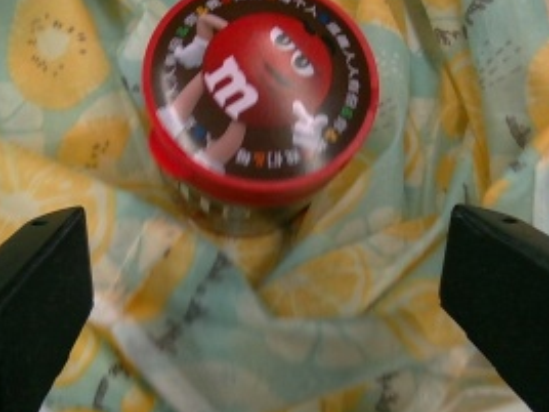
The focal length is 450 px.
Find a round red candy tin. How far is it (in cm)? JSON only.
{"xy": [261, 74], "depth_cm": 11.4}
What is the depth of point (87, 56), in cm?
15.7
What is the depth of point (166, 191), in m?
0.156
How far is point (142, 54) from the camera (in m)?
0.172
